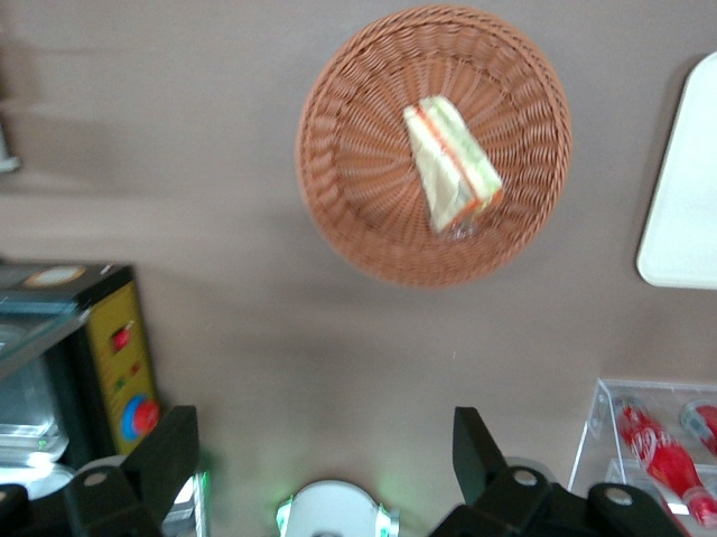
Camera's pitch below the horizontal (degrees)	71
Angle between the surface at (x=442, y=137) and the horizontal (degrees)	50
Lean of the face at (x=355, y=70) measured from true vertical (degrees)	35
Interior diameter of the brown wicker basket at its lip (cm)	27.8
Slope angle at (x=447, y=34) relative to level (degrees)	57
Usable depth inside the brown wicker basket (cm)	4.5
